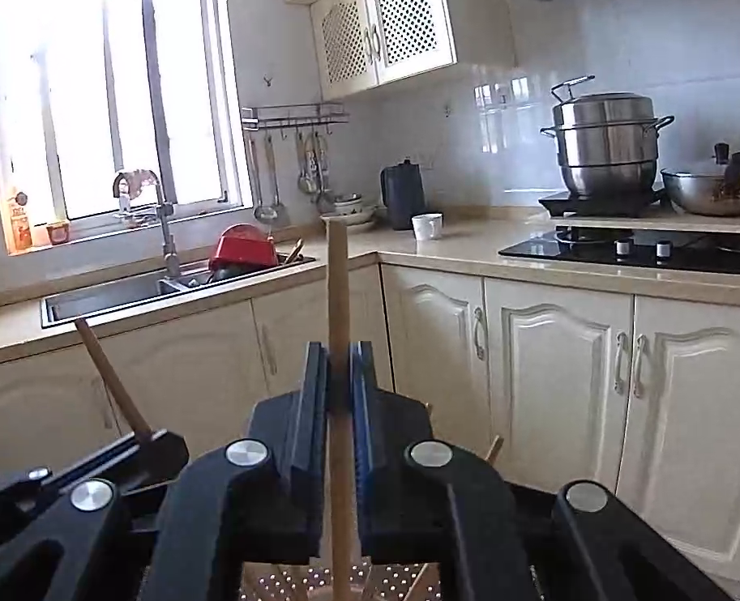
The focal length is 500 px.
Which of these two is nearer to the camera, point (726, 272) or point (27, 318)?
point (726, 272)

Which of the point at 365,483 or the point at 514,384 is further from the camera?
the point at 514,384

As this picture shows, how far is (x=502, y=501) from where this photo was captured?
72 mm

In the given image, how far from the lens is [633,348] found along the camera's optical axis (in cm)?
93.4

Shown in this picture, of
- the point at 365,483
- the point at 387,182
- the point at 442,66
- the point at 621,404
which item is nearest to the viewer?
the point at 365,483

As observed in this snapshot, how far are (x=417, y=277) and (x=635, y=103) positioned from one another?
760 millimetres

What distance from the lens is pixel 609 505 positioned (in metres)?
0.07

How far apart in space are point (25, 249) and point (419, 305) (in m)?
1.29

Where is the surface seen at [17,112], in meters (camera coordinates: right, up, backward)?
(-1.228, 0.614, -1.330)

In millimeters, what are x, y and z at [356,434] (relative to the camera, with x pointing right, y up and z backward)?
(-2, -25, -91)

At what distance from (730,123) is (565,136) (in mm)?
522

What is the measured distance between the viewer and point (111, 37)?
148.5 centimetres

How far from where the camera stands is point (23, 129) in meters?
1.36

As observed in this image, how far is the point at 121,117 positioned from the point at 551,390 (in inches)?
65.48

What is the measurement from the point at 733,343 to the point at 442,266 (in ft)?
2.53

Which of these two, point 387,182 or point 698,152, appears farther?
point 387,182

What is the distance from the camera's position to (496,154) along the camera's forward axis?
177.3 centimetres

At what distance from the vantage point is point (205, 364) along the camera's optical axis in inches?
48.42

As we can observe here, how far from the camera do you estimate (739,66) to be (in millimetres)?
968

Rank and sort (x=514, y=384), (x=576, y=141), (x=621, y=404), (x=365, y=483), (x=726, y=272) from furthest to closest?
(x=514, y=384) > (x=576, y=141) > (x=621, y=404) > (x=726, y=272) > (x=365, y=483)

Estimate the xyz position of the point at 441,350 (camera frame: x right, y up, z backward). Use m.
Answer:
(0.204, -0.144, -1.421)

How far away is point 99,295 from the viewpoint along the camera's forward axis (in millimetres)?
1343

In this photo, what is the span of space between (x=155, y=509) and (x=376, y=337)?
4.921 ft
